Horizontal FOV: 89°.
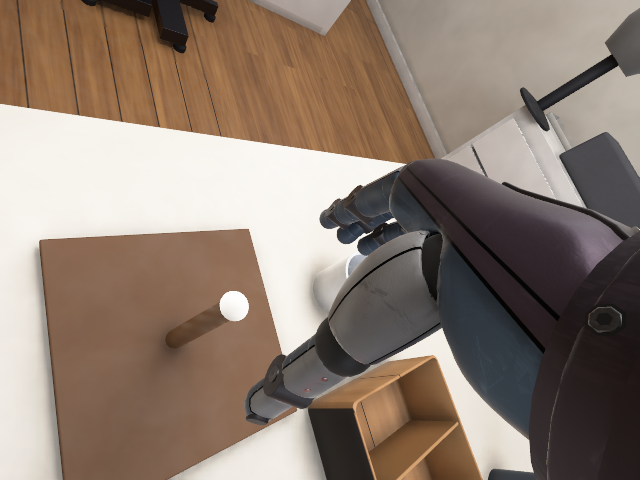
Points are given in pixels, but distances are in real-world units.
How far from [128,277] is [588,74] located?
78.72 inches

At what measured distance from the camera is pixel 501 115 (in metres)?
2.430

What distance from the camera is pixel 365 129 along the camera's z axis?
2268mm

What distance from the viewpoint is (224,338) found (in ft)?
1.219

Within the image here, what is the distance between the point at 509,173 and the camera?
1702 millimetres

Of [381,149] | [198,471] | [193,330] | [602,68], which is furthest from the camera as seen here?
[381,149]

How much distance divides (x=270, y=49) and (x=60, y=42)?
3.561 feet

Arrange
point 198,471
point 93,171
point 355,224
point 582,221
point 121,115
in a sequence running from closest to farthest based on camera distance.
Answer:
point 582,221, point 355,224, point 198,471, point 93,171, point 121,115

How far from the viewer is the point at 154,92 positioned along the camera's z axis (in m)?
1.343

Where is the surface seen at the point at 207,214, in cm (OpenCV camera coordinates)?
(-15.0, -3.4, 43.5)

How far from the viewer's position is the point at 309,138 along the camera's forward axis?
6.072ft

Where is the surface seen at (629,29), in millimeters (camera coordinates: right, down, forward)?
(1256, -854, 1322)

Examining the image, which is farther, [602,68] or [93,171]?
[602,68]

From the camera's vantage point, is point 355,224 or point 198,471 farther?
point 198,471

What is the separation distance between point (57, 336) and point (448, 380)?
0.597 metres

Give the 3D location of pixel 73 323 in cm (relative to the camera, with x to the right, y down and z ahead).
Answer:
(-22.3, 7.6, 29.5)

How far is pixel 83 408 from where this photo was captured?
0.277 metres

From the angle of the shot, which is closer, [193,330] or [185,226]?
[193,330]

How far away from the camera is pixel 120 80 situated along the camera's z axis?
4.166ft

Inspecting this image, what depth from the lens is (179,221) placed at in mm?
407

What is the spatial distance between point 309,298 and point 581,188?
1.677m

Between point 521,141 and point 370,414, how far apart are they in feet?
5.552

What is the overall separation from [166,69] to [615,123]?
2.517 m
